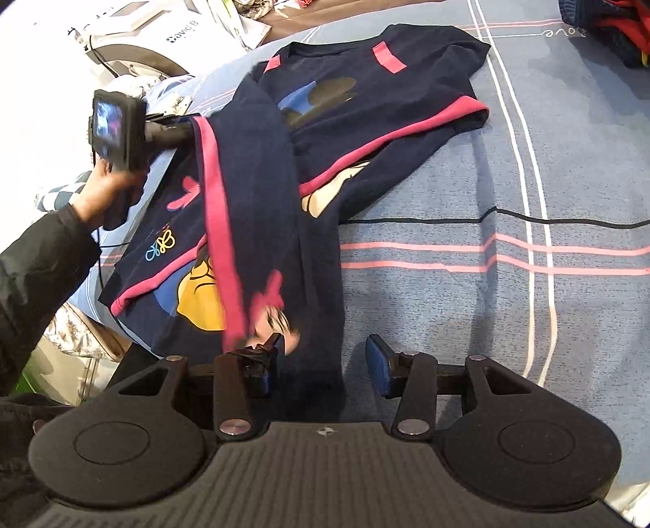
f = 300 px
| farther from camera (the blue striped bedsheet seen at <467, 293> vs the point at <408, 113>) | The point at <408, 113>. |
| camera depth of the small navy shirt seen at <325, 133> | 11 inches. |
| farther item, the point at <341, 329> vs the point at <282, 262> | The point at <282, 262>. |
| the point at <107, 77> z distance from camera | 34 inches. |
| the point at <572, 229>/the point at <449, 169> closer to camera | The point at <572, 229>. |
